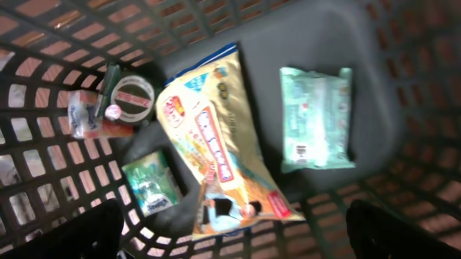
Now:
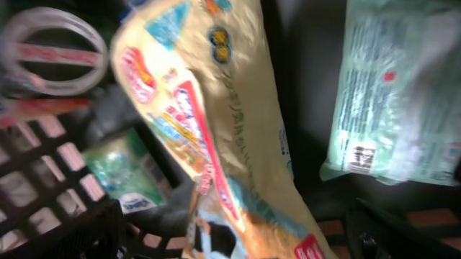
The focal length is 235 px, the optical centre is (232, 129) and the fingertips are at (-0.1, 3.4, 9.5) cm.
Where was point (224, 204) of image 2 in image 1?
[223, 183]
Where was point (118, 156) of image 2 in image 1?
[151, 164]
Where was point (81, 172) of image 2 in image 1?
[119, 181]
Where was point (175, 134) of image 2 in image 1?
[191, 148]
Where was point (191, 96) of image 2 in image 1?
[209, 113]
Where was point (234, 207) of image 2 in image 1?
[231, 171]
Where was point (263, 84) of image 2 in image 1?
[244, 111]
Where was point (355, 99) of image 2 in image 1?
[292, 119]
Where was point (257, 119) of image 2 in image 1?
[242, 128]
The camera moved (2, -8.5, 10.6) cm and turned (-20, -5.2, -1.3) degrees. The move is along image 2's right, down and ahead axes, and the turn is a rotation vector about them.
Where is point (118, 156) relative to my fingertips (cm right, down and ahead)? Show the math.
Match in image 1: (151, 164)
Lens distortion: small
Without the rotation = (151, 164) rotated by (20, 5.2, 1.3) degrees = (174, 80)
Disparity in y = 80 - 156 = -76 px
Pixels from centre = 80 - 129 = -49 px
Depth = (focal length * move down - pixels from centre * move ahead) / disparity = (235 * (-8.5) - (-49) * 10.6) / (-76) = (-1997.5 - (-519.4)) / (-76) = -1478.1 / (-76) = 19.4 cm
Right of the camera = (x - centre x) * depth / focal length = (118 - 232) * 19.4 / 235 = -9.4 cm
Down from the camera = (y - centre y) * depth / focal length = (156 - 129) * 19.4 / 235 = 2.2 cm
From the fingertips = (right, down, depth) - fingertips = (-9.4, 2.2, 19.4) - (-0.1, 3.4, 9.5) = (-9.3, -1.2, 9.9) cm
Would the fingertips close on that exact spot? no
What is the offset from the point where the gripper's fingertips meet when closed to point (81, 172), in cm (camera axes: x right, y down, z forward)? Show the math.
Match in image 1: (119, 181)
Lens distortion: small
Without the rotation = (119, 181) rotated by (20, 5.2, 1.3) degrees = (145, 95)
Disparity in y = 95 - 172 = -77 px
Pixels from centre = 95 - 129 = -34 px
Depth = (focal length * move down - pixels from centre * move ahead) / disparity = (235 * (-8.5) - (-34) * 10.6) / (-77) = (-1997.5 - (-360.4)) / (-77) = -1637.1 / (-77) = 21.3 cm
Right of the camera: about -13.9 cm
Down from the camera: about 3.9 cm
From the fingertips = (right, down, depth) - fingertips = (-13.9, 3.9, 21.3) - (-0.1, 3.4, 9.5) = (-13.8, 0.5, 11.8) cm
Would the fingertips close on that exact spot? no
